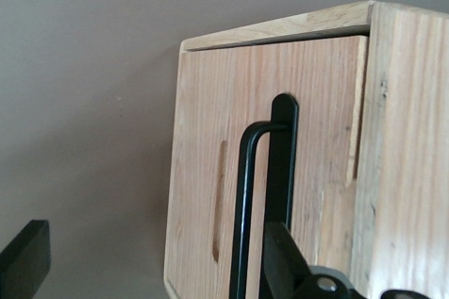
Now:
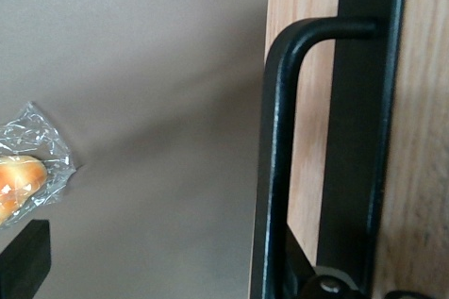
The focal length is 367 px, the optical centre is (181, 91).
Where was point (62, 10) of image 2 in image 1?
out of view
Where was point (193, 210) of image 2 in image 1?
out of view
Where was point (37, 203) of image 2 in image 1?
out of view
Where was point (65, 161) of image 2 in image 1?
out of view
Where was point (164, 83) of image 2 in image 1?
out of view
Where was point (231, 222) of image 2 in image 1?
hidden
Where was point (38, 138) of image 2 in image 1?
out of view
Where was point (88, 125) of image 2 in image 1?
out of view
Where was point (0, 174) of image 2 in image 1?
out of view
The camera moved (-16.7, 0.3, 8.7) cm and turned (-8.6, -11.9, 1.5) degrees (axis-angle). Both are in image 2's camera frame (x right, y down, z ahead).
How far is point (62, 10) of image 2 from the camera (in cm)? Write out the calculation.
Same point in image 1: out of view, so can't triangulate
Estimated depth ~ 33.1 cm
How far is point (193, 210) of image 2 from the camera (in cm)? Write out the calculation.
Same point in image 1: out of view, so can't triangulate
Estimated depth ~ 39.1 cm
